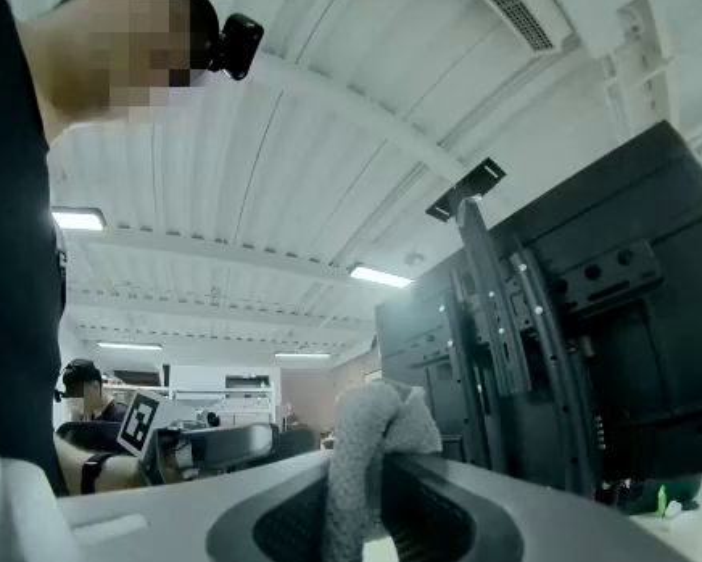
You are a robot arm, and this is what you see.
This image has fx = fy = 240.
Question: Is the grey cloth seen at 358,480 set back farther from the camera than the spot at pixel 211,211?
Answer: no

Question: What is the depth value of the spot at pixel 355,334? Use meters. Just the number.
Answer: 4.86

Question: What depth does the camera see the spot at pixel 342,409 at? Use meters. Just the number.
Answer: 0.09

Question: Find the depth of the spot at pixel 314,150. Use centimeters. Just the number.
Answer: 170

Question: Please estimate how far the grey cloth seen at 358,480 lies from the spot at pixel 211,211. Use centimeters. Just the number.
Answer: 244

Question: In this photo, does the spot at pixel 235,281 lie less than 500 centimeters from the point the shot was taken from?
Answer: yes

